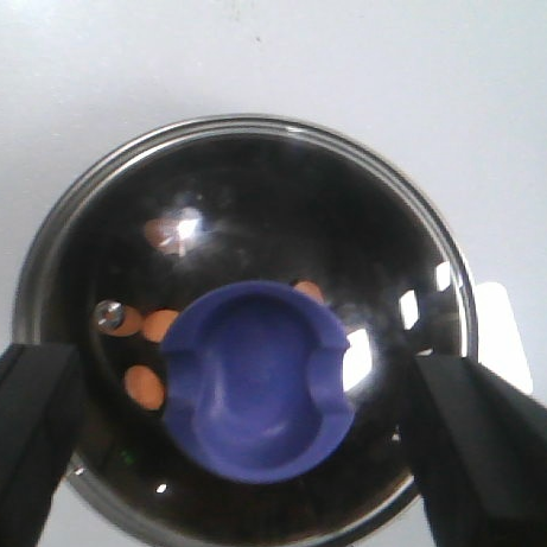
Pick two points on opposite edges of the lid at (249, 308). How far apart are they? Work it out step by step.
True size ≈ 16.7 cm
Endpoints: (151, 542), (325, 130)
Apparent size = √((325 − 151)² + (542 − 130)²) = 447 px
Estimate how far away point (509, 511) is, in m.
0.074
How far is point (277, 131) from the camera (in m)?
0.211
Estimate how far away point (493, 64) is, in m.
0.306
